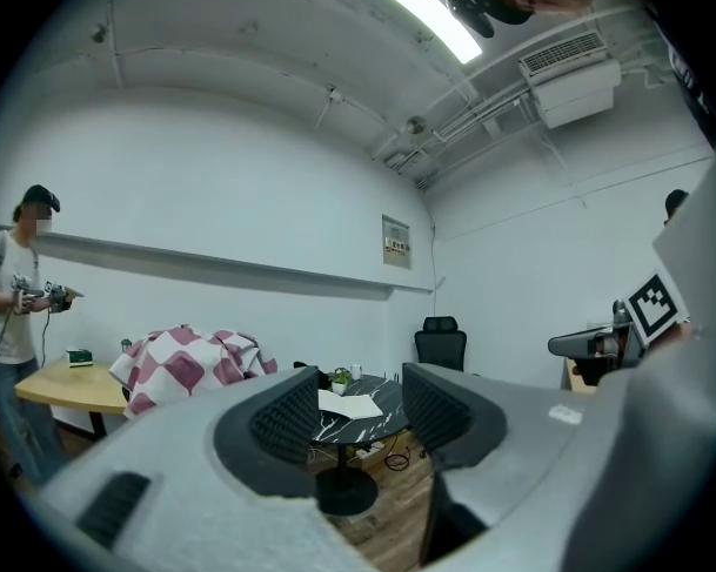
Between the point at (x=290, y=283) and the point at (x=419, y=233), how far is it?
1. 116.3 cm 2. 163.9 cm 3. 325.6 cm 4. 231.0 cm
2.
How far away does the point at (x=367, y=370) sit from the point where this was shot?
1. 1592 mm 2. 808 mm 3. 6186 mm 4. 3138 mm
1.
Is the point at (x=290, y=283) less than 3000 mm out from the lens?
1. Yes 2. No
1.
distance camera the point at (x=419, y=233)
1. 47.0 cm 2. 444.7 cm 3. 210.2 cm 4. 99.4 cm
3.
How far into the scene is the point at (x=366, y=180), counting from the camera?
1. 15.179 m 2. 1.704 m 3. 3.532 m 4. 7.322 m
2.
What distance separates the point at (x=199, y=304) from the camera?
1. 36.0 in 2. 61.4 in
1.
